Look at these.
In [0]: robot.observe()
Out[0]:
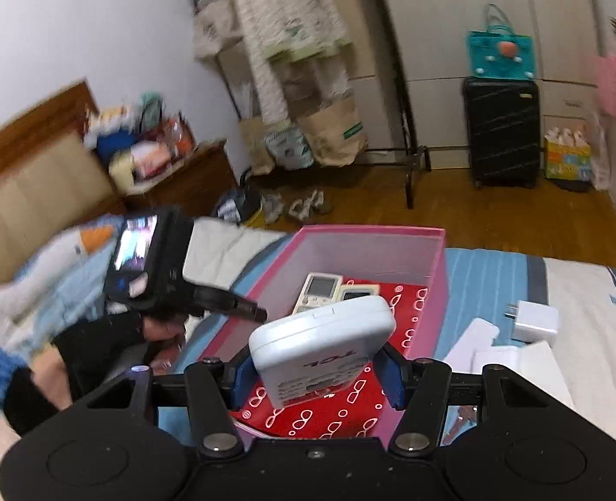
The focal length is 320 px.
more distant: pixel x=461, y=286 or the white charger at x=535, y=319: pixel x=461, y=286
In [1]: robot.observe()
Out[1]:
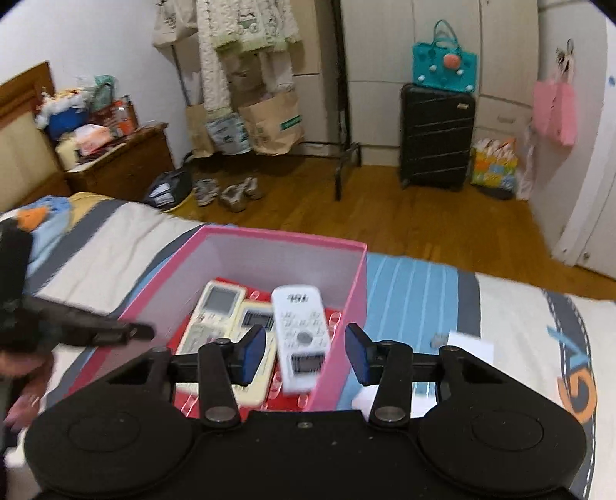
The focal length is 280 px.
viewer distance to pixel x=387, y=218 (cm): 123.0
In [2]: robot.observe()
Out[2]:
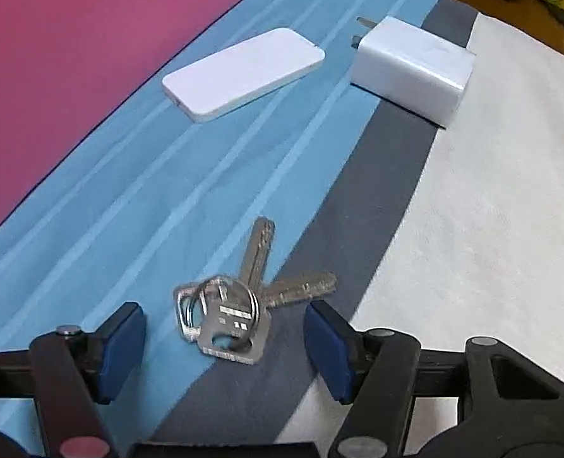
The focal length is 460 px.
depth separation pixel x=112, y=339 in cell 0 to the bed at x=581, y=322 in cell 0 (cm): 6.9
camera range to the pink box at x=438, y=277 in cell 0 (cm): 34.3
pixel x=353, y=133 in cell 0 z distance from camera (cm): 156.7
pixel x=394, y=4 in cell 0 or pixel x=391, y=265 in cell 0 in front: pixel x=391, y=265 in cell 0
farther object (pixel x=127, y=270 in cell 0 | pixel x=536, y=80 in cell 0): pixel x=536, y=80 in cell 0
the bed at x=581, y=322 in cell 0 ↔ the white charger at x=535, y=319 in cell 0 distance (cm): 8.3
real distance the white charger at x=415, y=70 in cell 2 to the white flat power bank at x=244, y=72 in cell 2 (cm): 8.7
